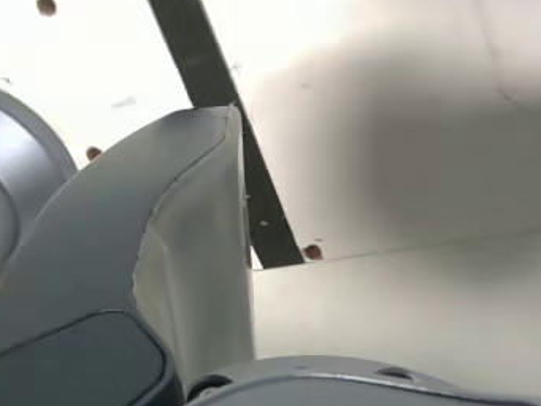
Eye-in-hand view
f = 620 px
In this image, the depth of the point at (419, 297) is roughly 27.6 centimetres.
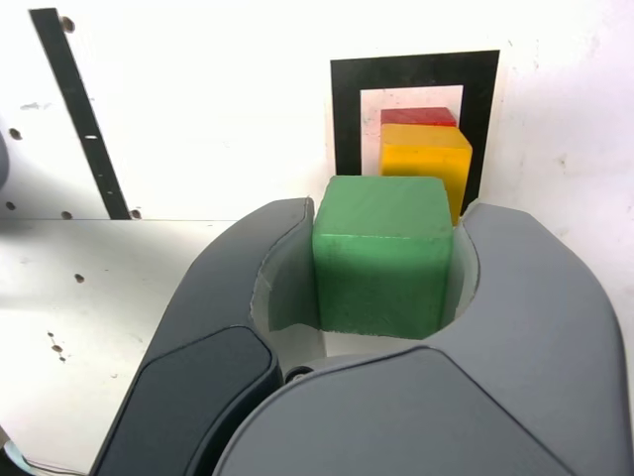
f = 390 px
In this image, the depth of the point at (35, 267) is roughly 35.8 centimetres.
